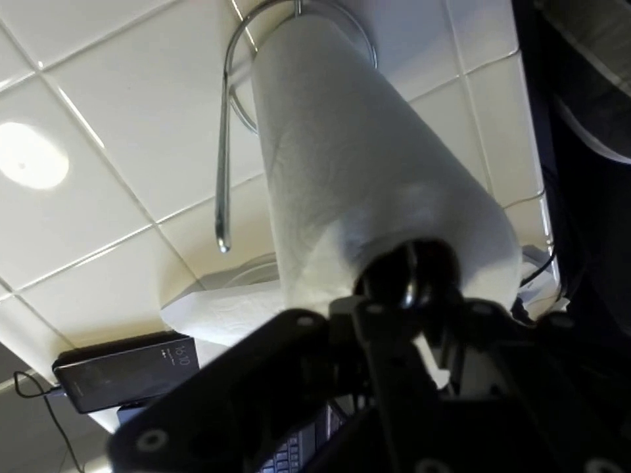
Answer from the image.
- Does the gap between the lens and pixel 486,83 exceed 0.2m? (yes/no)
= Yes
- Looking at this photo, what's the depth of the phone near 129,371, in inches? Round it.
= 20
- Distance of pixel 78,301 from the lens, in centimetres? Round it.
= 47
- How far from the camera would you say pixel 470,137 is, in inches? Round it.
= 18
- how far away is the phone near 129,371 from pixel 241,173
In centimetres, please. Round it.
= 26
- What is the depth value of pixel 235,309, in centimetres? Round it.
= 47
